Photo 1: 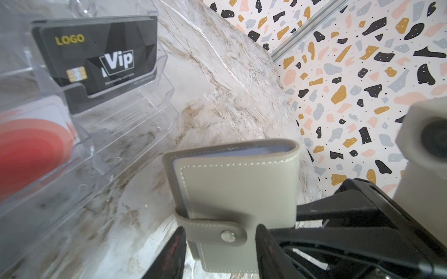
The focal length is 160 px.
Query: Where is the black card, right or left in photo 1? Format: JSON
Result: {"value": "left"}
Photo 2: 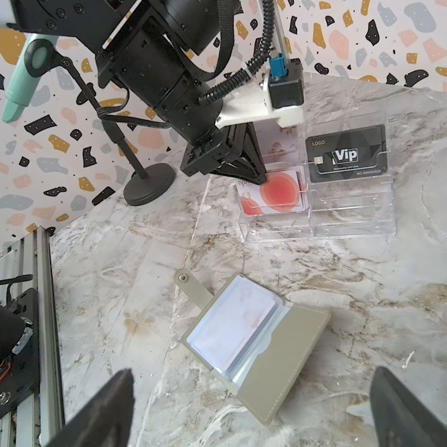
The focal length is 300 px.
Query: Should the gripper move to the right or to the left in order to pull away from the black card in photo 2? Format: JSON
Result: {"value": "left"}
